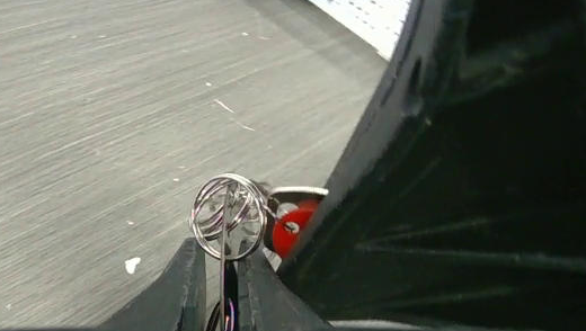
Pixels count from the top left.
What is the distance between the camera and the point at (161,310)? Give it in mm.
About 88 millimetres
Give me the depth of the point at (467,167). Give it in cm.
About 9 centimetres
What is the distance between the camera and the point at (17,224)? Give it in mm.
About 238 millimetres
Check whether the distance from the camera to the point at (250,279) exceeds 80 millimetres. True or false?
True
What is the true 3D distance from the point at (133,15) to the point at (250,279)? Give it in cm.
About 35 centimetres
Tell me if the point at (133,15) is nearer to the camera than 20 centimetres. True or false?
False
